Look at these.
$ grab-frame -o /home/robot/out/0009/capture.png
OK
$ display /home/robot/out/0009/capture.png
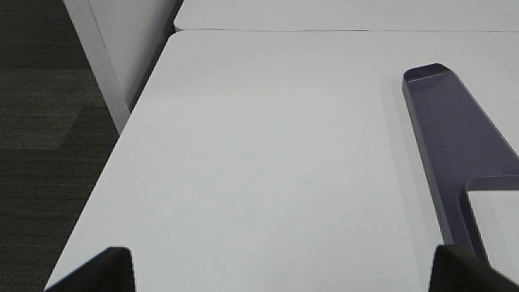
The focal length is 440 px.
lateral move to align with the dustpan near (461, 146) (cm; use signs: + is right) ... 21.4
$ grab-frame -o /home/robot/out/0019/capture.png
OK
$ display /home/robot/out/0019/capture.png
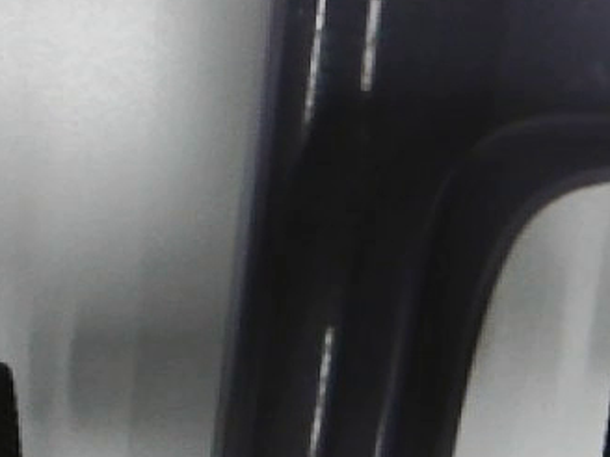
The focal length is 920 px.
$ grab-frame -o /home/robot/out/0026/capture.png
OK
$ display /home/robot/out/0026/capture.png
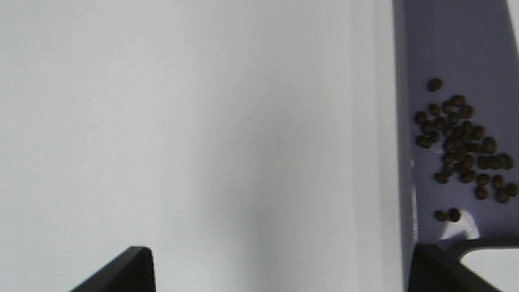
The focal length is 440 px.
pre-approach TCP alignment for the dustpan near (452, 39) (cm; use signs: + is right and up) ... 13.1, 4.1
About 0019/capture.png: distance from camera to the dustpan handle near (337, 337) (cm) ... 15.4
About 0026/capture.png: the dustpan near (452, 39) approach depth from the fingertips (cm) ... 23.8
